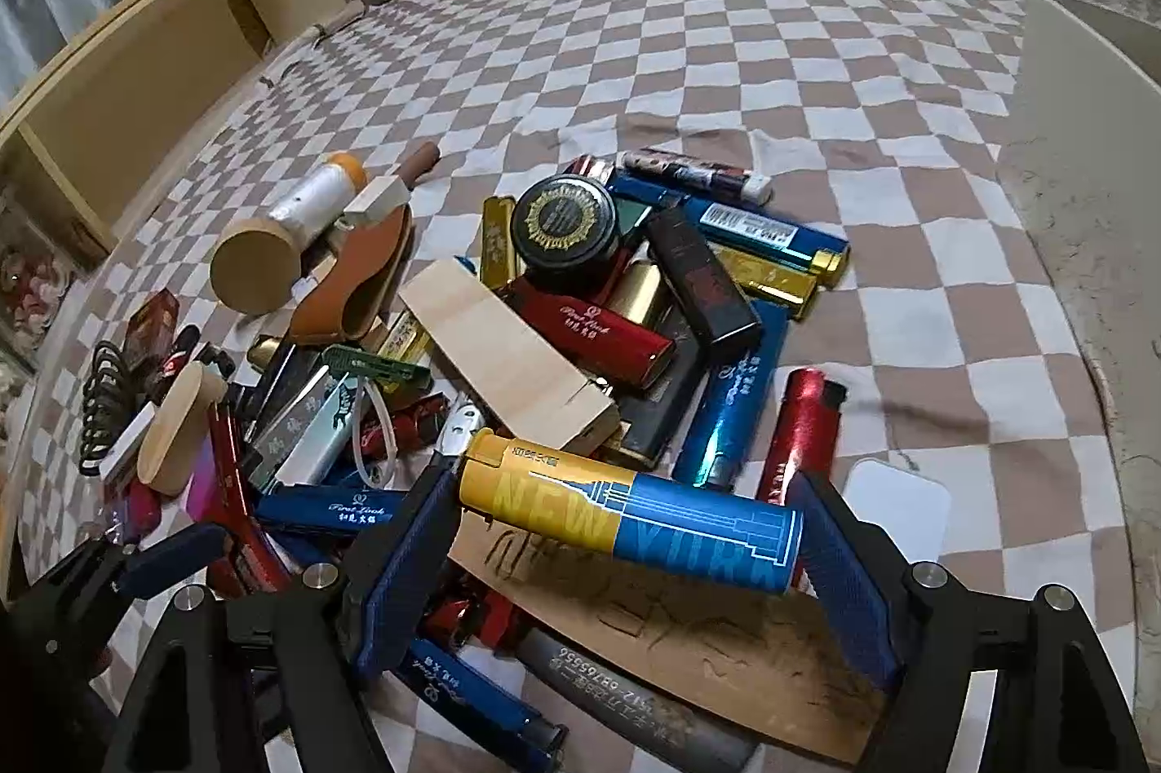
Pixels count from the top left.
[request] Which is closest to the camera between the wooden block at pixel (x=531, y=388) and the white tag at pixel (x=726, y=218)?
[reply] It's the wooden block.
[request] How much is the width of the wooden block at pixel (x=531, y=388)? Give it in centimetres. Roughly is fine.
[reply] 3 cm, roughly.
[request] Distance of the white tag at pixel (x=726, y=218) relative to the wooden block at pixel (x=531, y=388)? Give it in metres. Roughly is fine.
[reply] I get 0.12 m.
